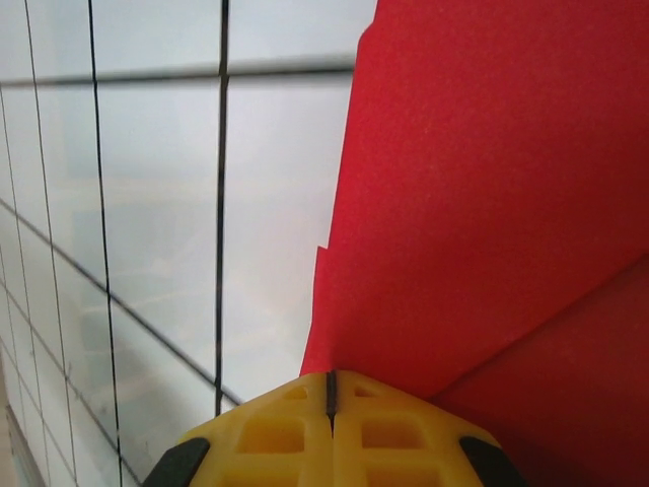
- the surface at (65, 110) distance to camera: 0.21 m
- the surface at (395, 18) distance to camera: 0.06 m
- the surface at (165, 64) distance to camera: 0.13 m
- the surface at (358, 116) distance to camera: 0.07 m
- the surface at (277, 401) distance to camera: 0.08 m
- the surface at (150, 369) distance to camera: 0.18 m
